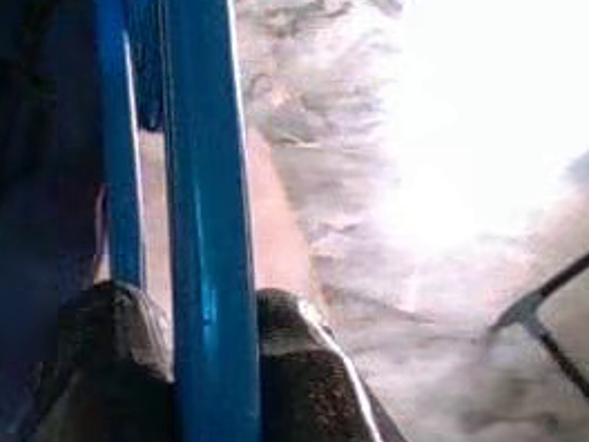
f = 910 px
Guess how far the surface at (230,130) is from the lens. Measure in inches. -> 2.8
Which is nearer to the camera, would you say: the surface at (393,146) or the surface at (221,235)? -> surface at (221,235)
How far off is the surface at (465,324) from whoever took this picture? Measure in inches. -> 48.0
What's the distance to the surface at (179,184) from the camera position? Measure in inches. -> 2.8
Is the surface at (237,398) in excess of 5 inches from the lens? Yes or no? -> no
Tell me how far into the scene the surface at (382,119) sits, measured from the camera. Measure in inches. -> 55.3
